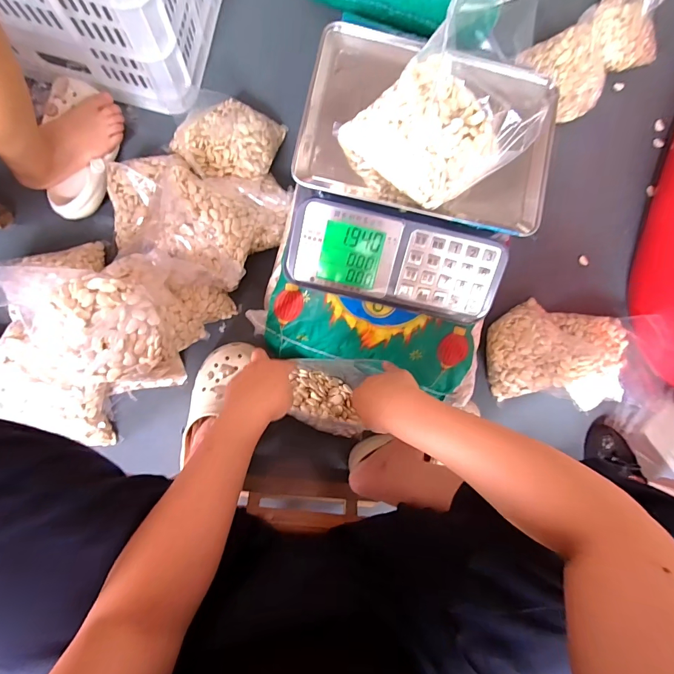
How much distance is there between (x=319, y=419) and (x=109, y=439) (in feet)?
1.231

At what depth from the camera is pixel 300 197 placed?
547 millimetres

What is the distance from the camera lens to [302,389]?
67.7 centimetres

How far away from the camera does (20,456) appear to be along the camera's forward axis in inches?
11.31

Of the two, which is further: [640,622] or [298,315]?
[298,315]

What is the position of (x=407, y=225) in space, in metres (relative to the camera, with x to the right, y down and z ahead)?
(0.099, -0.157, 0.536)

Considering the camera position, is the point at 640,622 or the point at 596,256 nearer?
the point at 640,622

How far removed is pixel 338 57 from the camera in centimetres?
51.5

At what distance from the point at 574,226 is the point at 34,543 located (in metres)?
0.985

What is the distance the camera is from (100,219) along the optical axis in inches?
27.49

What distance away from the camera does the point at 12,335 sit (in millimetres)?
568

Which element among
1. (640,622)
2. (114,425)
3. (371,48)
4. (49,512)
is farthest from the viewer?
(114,425)

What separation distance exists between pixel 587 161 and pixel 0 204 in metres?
1.139

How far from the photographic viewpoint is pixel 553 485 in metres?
0.311

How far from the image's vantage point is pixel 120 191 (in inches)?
25.73

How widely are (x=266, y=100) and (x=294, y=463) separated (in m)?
0.708

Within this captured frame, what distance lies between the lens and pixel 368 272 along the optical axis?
561 mm

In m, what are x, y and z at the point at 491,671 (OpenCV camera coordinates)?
(0.148, 0.322, 0.365)

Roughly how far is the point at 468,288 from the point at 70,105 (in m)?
0.745

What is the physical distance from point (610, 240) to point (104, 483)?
97.5 centimetres

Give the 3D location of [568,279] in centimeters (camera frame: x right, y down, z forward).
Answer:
(48.7, -12.2, 79.9)

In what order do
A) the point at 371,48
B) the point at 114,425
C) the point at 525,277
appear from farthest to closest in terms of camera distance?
1. the point at 525,277
2. the point at 114,425
3. the point at 371,48

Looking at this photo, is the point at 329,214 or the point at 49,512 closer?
the point at 49,512
